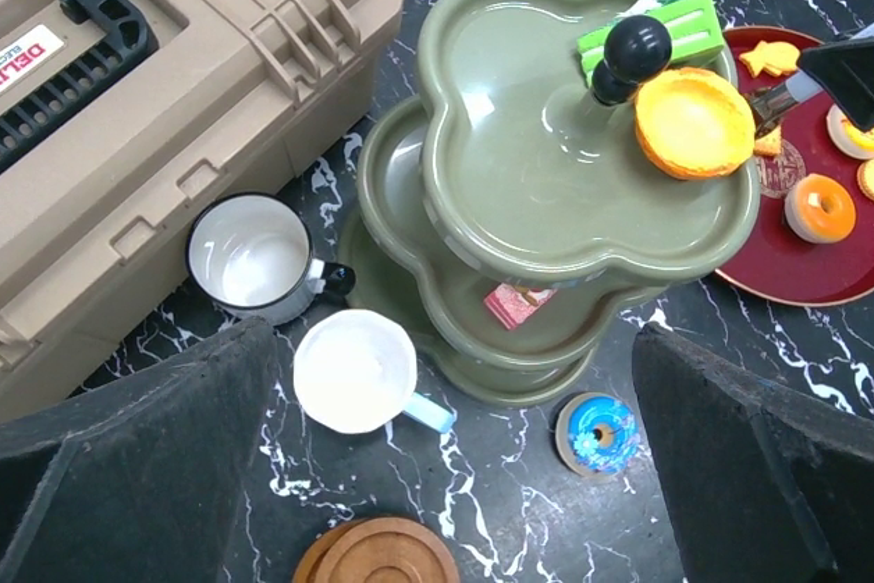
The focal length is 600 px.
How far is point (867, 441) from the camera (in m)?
0.07
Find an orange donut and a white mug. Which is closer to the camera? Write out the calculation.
Orange donut: at (817, 206), depth: about 57.7 cm
White mug: at (256, 270), depth: about 44.1 cm
Depths: 44.1 < 57.7
Answer: white mug
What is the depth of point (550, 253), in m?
0.30
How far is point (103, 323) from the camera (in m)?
0.42
